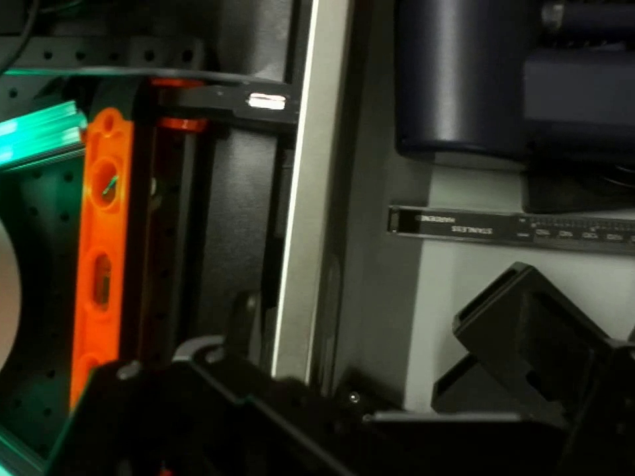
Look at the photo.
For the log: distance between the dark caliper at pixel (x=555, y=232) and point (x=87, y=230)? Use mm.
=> ~247 millimeters
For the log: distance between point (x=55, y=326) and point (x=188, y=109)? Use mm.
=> ~166 millimeters
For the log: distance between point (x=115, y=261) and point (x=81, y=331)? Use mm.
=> ~51 millimeters
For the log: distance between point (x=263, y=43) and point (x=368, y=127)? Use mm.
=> ~77 millimeters
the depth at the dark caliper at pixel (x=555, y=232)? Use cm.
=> ~24.0 centimeters
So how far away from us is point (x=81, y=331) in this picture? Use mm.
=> ~273 millimeters
